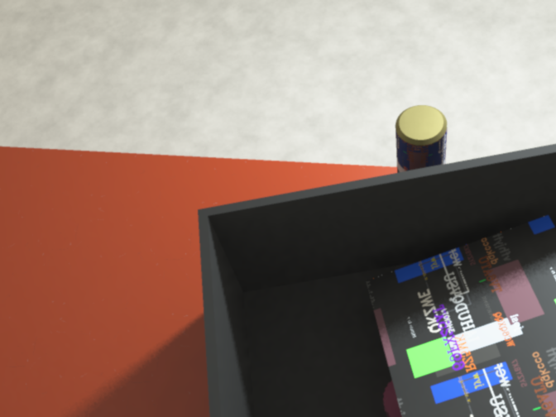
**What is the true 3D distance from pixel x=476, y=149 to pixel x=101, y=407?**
The estimated distance from pixel x=101, y=407 to pixel x=476, y=149 is 112.9 cm.

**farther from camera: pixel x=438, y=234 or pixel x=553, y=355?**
In this photo, of pixel x=438, y=234 and pixel x=553, y=355, the more distant one is pixel x=438, y=234.

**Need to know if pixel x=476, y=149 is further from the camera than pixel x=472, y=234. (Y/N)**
Y

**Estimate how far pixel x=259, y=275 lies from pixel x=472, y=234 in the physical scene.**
As the crow flies, pixel x=472, y=234 to pixel x=259, y=275 is 23.2 cm.

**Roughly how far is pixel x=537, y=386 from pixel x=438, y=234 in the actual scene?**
Measured point to point, pixel x=537, y=386 and pixel x=438, y=234 are 20.7 cm apart.

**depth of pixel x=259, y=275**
By my estimate, pixel x=259, y=275 is 79.2 cm from the camera.

